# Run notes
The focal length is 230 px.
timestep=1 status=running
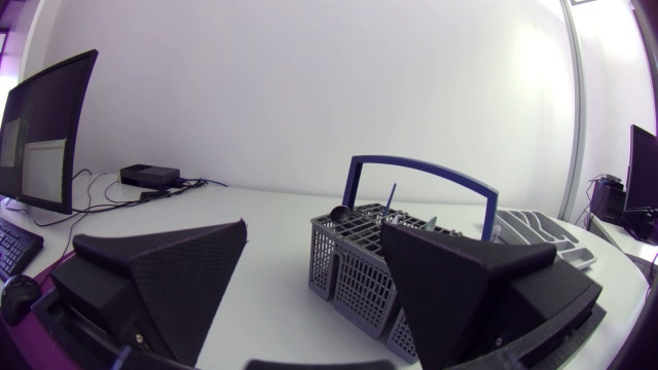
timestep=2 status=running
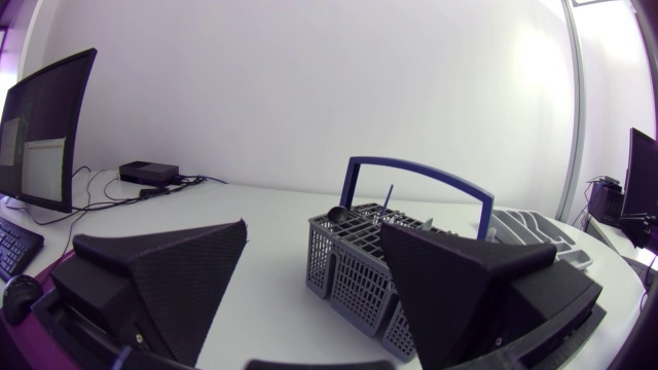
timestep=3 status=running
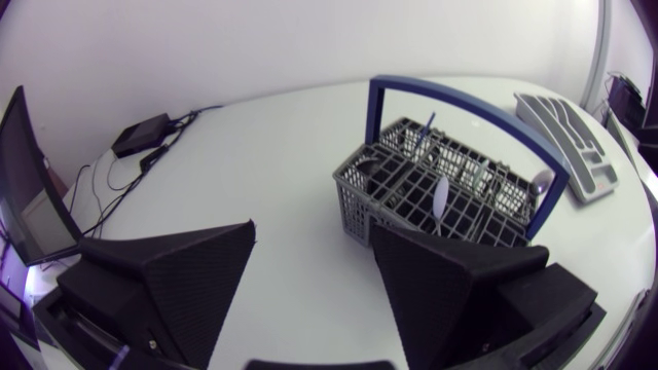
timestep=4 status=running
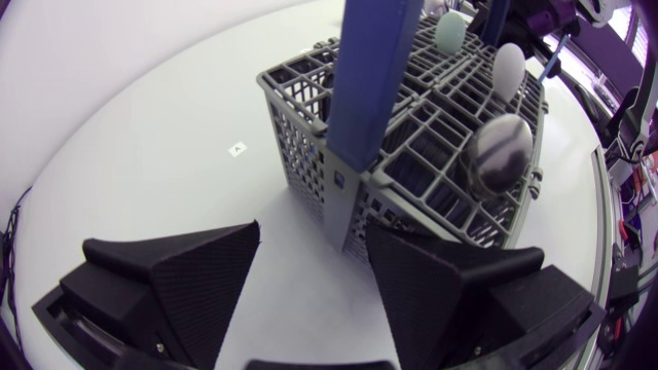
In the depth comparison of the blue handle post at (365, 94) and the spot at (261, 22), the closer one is the blue handle post at (365, 94).
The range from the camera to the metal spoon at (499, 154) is 7.0 cm.
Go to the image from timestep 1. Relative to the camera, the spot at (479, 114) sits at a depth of 75.0 cm.
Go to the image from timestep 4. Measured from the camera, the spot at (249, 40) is 41.4 cm away.
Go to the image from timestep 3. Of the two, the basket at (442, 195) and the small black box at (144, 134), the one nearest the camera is the basket.
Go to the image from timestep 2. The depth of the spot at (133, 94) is 74.1 cm.
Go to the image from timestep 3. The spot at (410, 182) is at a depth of 22.9 cm.
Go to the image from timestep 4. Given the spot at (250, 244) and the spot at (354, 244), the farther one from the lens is the spot at (354, 244).
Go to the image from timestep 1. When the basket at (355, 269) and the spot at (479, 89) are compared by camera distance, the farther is the spot at (479, 89).
